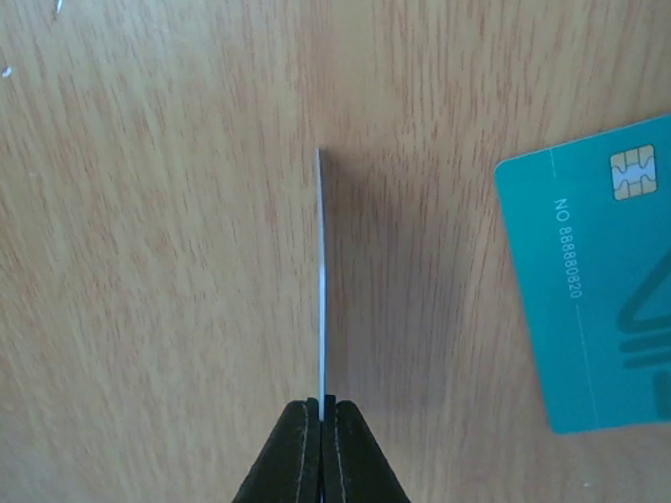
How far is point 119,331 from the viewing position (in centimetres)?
15.0

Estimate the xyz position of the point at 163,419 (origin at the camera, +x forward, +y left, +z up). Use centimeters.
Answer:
(16.7, 5.5, -5.4)

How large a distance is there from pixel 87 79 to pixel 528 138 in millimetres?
97

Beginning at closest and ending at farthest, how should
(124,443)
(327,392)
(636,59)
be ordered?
(636,59) < (327,392) < (124,443)

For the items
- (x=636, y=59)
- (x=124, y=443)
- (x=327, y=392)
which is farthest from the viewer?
(x=124, y=443)

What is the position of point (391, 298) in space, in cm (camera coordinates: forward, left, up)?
(13.5, -1.4, -1.2)

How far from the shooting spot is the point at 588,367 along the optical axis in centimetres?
13.9

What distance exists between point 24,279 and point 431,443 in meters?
0.13

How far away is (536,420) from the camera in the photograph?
15.1 centimetres

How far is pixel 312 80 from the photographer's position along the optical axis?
11.0 centimetres

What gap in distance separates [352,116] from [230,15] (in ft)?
0.11

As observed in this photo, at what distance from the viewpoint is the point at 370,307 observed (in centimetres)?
13.7

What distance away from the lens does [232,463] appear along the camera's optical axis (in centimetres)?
17.4

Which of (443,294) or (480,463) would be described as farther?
(480,463)

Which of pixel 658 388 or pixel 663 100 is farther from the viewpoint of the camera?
pixel 658 388

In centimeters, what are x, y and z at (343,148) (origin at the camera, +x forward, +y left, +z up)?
(11.7, -0.2, 2.3)

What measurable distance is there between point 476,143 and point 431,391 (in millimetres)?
72

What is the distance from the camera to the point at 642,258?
122 millimetres

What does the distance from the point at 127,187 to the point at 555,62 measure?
0.326ft

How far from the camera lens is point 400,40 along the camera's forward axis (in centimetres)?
10.4

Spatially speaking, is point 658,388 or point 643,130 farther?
point 658,388

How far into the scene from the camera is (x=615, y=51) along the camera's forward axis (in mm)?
102

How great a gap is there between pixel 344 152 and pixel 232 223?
0.03 metres
